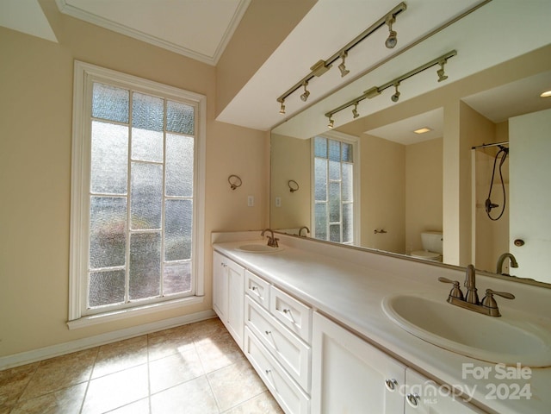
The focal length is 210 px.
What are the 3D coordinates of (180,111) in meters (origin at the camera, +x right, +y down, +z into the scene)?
(-0.93, -0.93, 2.05)

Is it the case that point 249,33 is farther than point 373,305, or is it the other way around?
point 249,33

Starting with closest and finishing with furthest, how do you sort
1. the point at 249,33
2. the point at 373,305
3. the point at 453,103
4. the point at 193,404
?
the point at 373,305 < the point at 453,103 < the point at 193,404 < the point at 249,33

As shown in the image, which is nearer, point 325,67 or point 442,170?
point 442,170

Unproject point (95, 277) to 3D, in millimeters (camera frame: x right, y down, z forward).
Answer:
(-1462, 571, 1700)

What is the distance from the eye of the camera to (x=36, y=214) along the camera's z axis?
1.50 metres

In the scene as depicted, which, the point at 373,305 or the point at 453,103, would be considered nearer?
the point at 373,305

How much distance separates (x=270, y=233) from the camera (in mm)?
2316

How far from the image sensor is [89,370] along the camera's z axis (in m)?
1.44

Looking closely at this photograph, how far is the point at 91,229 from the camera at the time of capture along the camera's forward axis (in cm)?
168

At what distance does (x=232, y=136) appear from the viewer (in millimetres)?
2258

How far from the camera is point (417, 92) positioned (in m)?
1.12

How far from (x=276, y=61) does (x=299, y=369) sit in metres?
1.66

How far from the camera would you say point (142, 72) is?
1.85m

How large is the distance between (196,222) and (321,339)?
1633 mm

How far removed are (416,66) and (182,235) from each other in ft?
7.14

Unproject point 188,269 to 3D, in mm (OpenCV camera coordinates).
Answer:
(-861, 621, 2078)

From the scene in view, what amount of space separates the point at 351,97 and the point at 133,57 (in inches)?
74.0

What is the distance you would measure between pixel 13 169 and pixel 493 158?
9.07 ft

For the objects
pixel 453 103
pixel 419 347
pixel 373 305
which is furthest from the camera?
pixel 453 103

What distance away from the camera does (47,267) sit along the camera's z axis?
154 cm

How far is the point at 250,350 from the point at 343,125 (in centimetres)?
172

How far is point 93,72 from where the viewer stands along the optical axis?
1.66 meters
